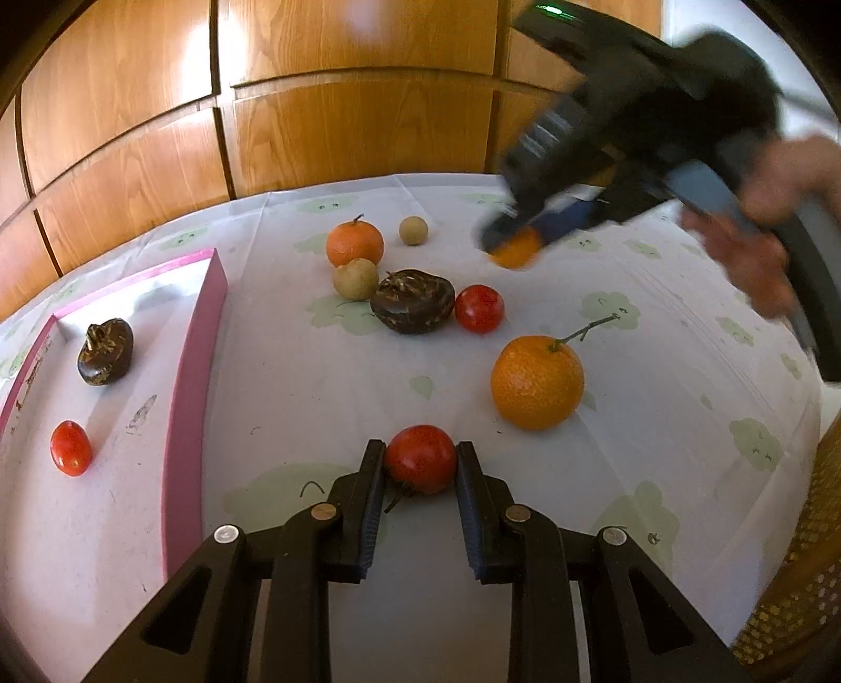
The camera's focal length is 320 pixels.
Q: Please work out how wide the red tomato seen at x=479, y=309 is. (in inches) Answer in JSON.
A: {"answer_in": 1.1}
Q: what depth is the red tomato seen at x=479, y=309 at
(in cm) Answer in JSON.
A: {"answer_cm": 16.7}
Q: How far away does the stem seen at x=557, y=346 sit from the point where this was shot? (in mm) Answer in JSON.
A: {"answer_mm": 122}
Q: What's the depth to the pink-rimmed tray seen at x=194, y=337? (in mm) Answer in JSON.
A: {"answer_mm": 129}
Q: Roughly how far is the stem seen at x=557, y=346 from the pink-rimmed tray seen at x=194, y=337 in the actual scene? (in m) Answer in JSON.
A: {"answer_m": 0.165}
